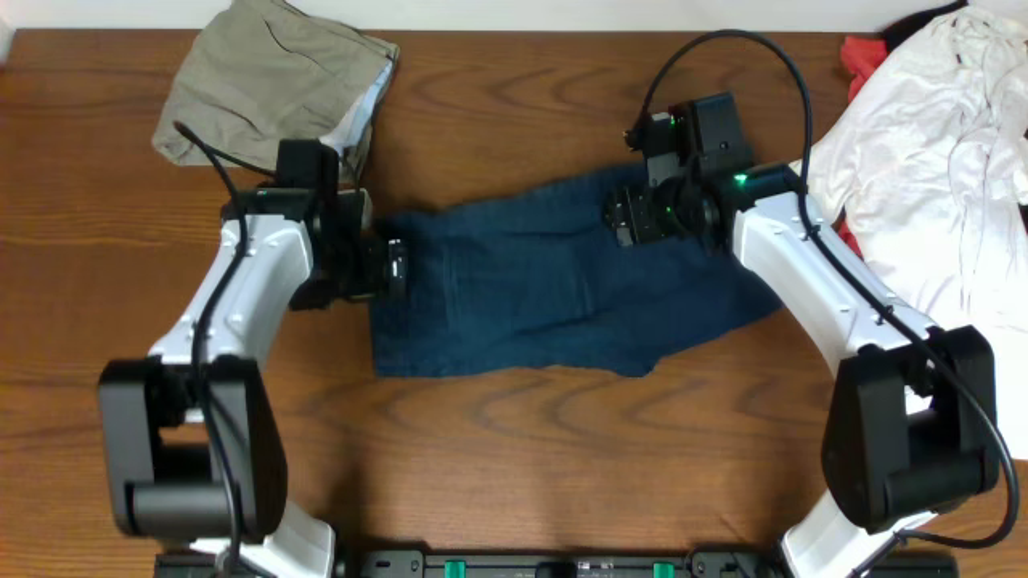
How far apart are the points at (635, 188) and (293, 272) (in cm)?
37.0
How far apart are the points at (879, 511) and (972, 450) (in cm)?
7.0
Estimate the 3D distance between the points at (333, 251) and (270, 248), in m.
0.11
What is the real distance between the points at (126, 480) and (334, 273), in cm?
32.1
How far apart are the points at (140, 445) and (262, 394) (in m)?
0.08
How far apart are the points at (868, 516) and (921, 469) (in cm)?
4.5
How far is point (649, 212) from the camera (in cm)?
78.3
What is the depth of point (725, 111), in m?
0.66
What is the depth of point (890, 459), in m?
0.46
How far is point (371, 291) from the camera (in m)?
0.78
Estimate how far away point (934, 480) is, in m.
0.47
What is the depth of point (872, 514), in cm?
46.8
